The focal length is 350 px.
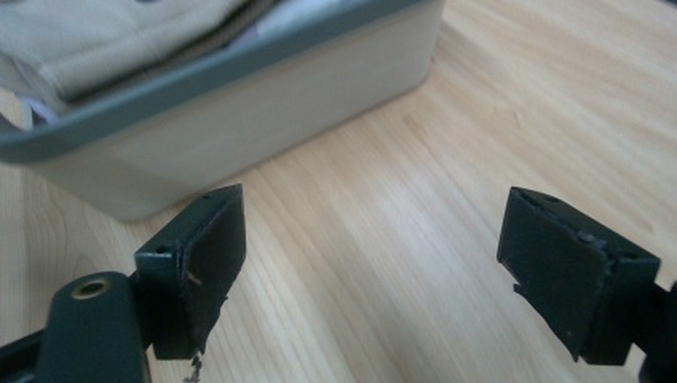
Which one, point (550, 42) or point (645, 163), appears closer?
point (645, 163)

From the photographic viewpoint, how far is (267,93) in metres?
0.181

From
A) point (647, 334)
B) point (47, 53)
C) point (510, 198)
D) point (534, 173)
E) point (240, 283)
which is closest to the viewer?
point (647, 334)

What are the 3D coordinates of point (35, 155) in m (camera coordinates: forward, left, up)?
(0.141, 0.124, 0.015)

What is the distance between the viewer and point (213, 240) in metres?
0.077

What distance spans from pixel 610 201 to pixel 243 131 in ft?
0.695

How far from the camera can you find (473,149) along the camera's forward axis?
0.730 feet

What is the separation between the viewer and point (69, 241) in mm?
210

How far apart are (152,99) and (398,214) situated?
13.8 centimetres

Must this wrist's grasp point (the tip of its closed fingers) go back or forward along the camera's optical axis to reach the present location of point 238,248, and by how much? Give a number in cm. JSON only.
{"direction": "back", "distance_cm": 2.1}

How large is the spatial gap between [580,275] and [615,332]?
12mm

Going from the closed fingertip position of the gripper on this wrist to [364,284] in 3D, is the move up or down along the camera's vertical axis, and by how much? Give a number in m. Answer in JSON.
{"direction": "down", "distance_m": 0.043}

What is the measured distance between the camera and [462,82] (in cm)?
25.6

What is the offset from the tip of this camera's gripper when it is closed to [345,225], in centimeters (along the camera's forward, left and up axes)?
(8.9, 0.4, -1.4)

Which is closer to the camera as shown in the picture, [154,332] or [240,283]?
[154,332]

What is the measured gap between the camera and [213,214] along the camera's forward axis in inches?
3.10

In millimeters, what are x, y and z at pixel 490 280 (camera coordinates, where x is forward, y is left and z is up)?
(178, -79, -46)

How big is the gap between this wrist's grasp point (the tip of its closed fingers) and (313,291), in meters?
0.087

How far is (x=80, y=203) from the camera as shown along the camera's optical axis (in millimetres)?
224

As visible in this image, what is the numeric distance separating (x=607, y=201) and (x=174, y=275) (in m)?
0.227

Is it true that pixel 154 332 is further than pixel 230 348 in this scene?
No

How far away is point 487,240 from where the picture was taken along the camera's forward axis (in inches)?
7.47

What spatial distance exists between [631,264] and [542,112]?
0.673 feet

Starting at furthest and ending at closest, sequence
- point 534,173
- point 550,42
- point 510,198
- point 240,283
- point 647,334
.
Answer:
point 550,42 → point 534,173 → point 240,283 → point 510,198 → point 647,334

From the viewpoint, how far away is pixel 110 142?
0.508 feet

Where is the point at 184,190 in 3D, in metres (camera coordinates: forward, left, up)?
(0.209, 0.093, 0.000)

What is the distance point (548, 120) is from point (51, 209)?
1.088 feet
